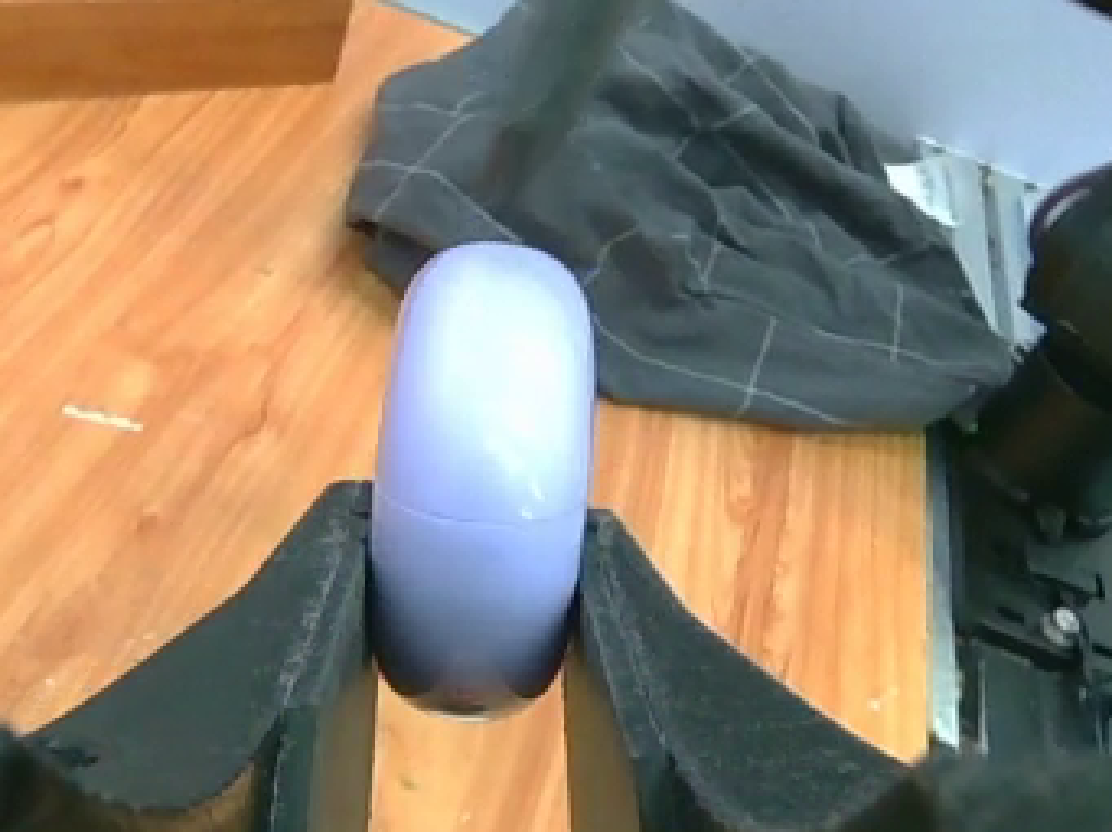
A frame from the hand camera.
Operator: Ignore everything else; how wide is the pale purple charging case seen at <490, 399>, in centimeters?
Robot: about 2.0 centimeters
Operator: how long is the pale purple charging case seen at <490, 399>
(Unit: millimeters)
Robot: about 46 millimeters
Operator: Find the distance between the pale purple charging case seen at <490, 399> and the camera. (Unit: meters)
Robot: about 0.118 meters
